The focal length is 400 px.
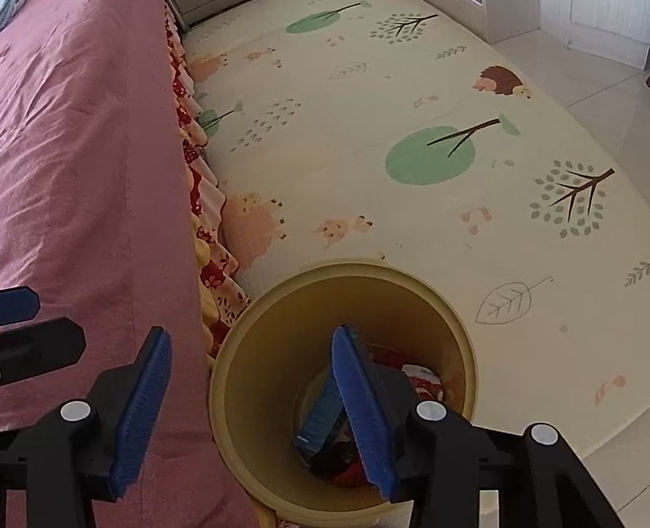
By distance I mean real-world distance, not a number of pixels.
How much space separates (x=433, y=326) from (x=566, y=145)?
636 millimetres

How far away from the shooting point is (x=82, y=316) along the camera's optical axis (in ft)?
0.823

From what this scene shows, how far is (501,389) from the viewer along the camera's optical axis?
23.62 inches

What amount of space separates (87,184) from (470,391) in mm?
418

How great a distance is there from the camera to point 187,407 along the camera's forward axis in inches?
13.92

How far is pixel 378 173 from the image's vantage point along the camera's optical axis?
0.856 meters

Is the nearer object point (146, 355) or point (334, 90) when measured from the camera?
point (146, 355)

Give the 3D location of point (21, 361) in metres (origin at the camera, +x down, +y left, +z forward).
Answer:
(0.035, 0.098, 0.103)

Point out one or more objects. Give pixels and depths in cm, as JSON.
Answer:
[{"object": "pink bed", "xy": [44, 133], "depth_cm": 33.2}]

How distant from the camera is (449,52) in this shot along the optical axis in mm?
1005

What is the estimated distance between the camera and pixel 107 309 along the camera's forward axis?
11.10 inches

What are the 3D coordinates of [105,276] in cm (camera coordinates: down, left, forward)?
(1.3, 17.8, 29.5)

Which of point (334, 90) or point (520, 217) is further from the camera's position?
point (334, 90)

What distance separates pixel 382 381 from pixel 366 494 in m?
0.449

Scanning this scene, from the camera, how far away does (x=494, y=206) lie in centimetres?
75.5

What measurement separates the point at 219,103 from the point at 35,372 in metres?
1.144

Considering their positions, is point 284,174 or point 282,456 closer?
point 282,456

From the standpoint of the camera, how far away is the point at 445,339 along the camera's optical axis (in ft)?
1.431
